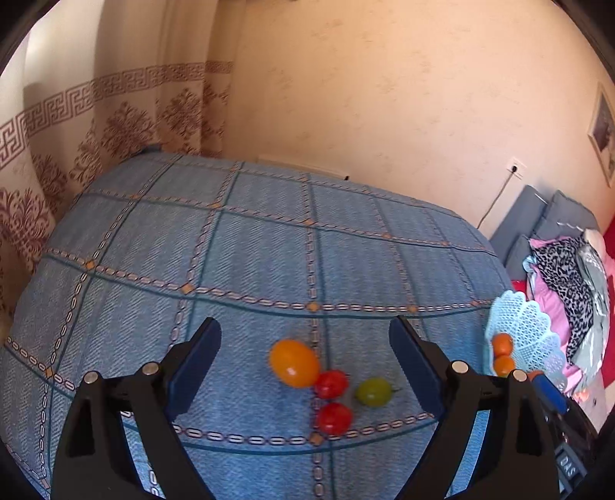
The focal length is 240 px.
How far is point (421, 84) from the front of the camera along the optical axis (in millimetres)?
711

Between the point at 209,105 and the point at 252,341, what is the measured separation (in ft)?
2.994

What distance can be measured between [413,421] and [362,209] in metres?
0.328

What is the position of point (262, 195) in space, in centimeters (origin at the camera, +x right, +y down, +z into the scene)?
(-6.4, -8.7, 34.2)

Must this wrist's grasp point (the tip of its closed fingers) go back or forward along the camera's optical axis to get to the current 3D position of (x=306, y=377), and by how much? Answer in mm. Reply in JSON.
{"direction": "forward", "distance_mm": 33}

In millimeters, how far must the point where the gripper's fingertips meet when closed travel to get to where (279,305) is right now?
100

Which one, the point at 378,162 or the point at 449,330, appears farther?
the point at 378,162

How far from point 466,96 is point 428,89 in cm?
21.3

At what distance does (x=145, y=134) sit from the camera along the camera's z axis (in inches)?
14.71

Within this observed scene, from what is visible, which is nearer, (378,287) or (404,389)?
(404,389)

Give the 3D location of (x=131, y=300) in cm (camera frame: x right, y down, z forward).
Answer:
(-16.7, 4.4, 17.9)

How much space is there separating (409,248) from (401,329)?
277 mm

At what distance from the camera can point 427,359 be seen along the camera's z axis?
7.4 centimetres

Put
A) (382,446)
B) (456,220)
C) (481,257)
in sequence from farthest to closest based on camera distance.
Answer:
1. (456,220)
2. (481,257)
3. (382,446)

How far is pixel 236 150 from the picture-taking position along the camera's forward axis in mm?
954

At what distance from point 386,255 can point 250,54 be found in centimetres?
91.2

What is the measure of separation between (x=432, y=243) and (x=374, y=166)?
0.745m

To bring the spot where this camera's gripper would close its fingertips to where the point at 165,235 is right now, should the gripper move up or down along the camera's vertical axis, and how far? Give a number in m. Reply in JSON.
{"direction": "up", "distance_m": 0.057}

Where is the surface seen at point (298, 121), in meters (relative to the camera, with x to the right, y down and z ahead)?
(-0.027, -0.550, 0.873)

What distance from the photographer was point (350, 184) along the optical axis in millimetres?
452

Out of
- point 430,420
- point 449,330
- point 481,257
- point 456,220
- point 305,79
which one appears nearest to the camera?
point 430,420

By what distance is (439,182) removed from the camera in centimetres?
103.1

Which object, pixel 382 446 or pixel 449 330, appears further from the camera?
pixel 449 330

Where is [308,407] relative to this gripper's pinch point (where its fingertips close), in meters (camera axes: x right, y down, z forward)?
(0.003, 0.092, 0.035)

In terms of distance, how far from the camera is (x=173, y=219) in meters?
0.260

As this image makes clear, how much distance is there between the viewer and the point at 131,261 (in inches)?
8.04

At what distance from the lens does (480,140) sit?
83.5 centimetres
